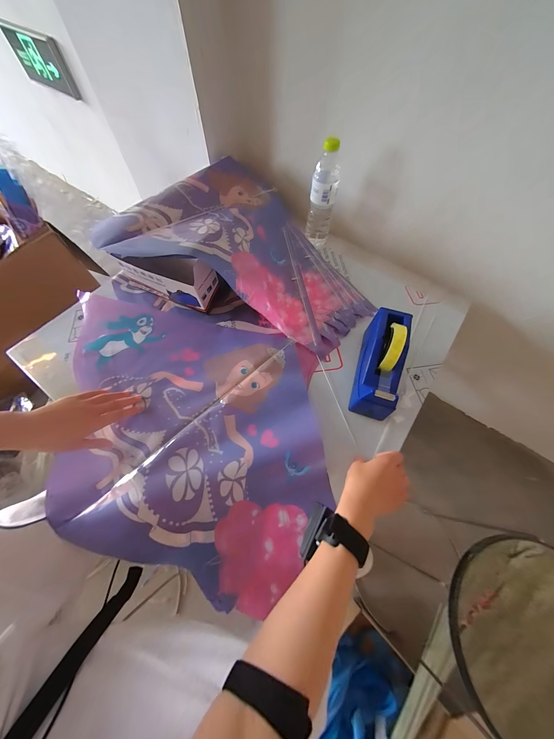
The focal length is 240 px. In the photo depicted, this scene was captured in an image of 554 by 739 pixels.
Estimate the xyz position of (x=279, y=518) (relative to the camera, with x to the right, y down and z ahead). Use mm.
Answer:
(4, 248, 394)

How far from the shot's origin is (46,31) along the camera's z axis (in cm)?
77.4

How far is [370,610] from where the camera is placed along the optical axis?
0.710 meters

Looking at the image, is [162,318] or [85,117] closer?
[162,318]

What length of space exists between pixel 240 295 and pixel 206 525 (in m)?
0.408

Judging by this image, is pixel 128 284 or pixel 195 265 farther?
pixel 128 284

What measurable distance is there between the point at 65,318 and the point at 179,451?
44.8cm

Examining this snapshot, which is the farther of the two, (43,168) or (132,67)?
(43,168)

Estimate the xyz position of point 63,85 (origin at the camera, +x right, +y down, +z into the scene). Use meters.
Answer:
(-0.817, -1.087, 0.907)

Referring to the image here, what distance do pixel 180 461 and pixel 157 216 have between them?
50.6cm

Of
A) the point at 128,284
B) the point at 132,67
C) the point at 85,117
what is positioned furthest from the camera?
the point at 85,117

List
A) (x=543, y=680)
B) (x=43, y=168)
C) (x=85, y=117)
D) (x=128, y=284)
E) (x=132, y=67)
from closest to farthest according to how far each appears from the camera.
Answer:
(x=543, y=680) < (x=128, y=284) < (x=132, y=67) < (x=85, y=117) < (x=43, y=168)

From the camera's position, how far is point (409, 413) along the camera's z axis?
1.486 ft

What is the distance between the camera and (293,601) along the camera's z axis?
0.252 m

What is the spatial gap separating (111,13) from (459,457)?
5.363ft

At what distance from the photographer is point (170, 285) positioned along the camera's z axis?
512 mm

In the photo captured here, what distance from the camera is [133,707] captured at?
0.929ft

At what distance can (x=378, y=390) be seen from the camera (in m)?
0.393

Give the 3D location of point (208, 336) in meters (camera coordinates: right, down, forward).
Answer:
(-0.159, -0.076, 0.551)

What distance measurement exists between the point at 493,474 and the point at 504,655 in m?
0.712

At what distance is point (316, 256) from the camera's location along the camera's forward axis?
63.0 centimetres

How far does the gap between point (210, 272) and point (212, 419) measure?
0.313m

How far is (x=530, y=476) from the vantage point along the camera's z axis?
0.883 m
